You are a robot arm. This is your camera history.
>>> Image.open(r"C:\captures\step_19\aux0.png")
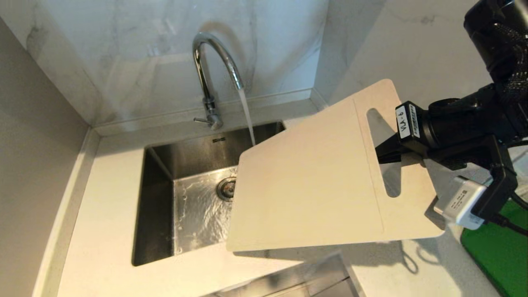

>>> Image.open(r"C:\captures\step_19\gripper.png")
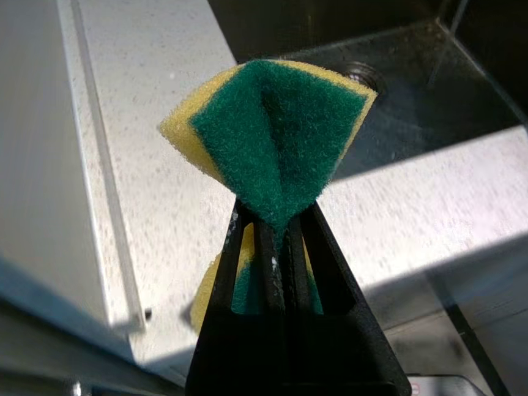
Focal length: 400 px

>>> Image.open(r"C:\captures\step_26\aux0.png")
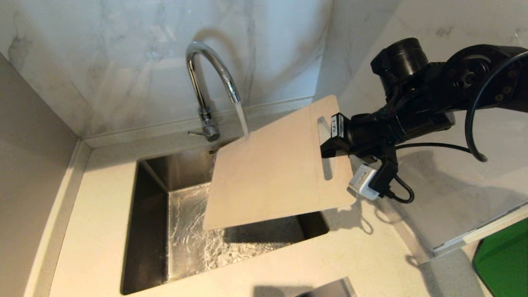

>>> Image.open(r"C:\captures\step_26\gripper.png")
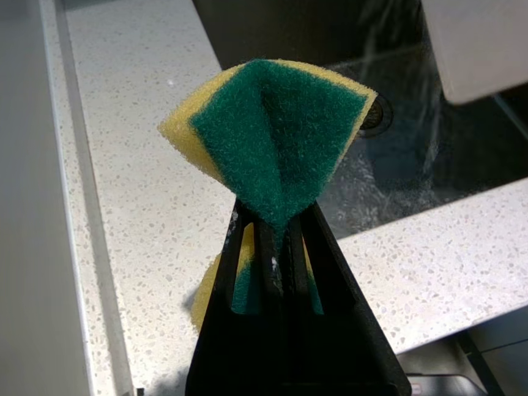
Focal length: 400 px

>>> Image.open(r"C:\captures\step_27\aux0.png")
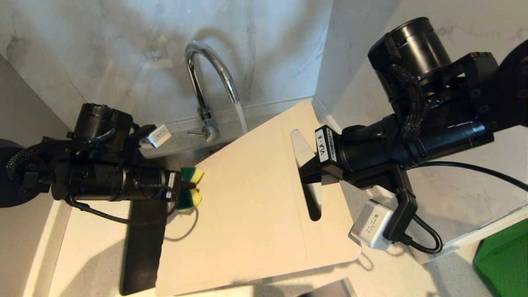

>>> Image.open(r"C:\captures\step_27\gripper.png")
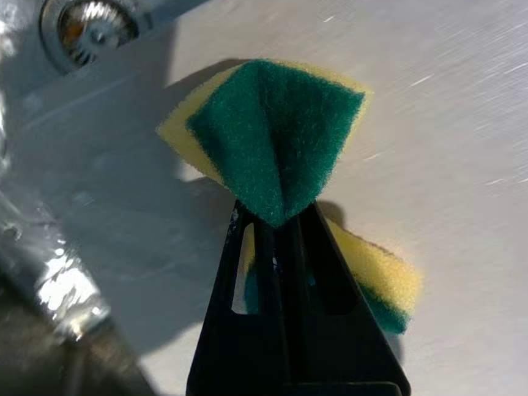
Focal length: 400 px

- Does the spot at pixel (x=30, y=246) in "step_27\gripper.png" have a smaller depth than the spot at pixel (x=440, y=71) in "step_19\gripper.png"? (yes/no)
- Yes
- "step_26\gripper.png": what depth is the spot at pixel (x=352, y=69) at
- About 76.2 cm
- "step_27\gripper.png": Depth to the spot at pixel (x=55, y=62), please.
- About 42.9 cm
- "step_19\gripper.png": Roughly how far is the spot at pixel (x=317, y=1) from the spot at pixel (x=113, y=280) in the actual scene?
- About 61.0 cm
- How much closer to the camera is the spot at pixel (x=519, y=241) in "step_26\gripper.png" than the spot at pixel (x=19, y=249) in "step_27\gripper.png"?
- 6.7 cm
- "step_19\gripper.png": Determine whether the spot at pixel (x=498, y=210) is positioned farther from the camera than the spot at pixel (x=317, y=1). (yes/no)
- No
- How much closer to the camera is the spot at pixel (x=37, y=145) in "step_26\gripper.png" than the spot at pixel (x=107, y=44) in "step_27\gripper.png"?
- 16.5 cm
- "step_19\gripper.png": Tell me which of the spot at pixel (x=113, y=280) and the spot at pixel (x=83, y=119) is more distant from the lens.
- The spot at pixel (x=83, y=119)
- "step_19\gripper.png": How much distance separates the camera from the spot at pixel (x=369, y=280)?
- About 32.6 cm
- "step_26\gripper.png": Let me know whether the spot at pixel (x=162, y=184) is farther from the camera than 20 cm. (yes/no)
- Yes
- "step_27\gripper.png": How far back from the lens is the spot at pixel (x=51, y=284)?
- About 42.3 cm
